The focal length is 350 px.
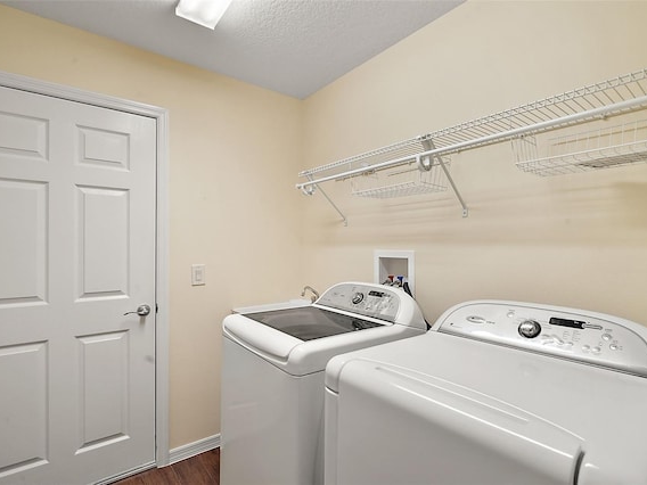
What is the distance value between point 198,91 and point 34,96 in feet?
2.68

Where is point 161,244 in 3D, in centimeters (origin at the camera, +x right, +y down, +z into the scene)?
(-95, 1, 209)

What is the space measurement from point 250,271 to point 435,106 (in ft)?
5.08

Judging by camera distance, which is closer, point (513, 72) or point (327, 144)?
point (513, 72)

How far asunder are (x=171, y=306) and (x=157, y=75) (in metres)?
1.37

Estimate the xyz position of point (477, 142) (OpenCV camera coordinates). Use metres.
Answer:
(0.50, -0.32, 1.12)

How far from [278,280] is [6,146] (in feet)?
5.32

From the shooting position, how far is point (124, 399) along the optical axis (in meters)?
2.00

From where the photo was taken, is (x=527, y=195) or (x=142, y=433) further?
(x=142, y=433)

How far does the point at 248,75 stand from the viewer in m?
2.32

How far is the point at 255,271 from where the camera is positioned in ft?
8.05

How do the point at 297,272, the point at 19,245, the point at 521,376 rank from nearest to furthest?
the point at 521,376, the point at 19,245, the point at 297,272

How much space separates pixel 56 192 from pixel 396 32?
1.93m

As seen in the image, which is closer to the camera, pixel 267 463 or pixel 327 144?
pixel 267 463

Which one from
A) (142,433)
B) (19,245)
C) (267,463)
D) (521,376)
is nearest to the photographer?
(521,376)

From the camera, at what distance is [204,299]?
7.37 feet

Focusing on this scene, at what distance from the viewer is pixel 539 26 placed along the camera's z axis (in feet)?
4.36

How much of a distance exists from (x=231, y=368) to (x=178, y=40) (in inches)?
68.5

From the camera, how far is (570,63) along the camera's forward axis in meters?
1.24

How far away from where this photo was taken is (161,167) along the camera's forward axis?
2.09 meters

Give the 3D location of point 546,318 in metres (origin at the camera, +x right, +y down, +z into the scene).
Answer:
(0.73, 0.25, 1.12)

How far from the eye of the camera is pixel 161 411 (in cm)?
209

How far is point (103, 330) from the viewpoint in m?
1.94
